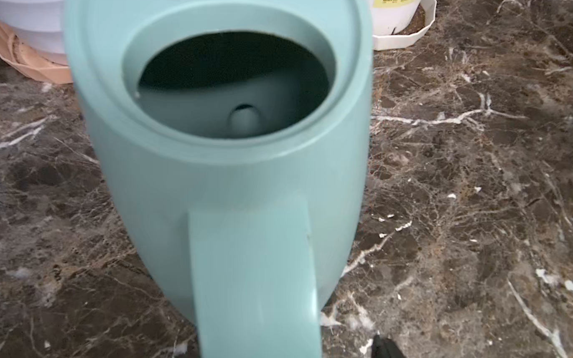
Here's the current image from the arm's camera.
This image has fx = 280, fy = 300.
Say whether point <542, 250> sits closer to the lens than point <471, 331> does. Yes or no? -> no
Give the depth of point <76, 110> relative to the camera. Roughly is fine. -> 27 cm
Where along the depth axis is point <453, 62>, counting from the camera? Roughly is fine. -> 33 cm
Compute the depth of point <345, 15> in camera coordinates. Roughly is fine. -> 7 cm
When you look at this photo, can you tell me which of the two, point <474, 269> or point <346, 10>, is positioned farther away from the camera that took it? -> point <474, 269>
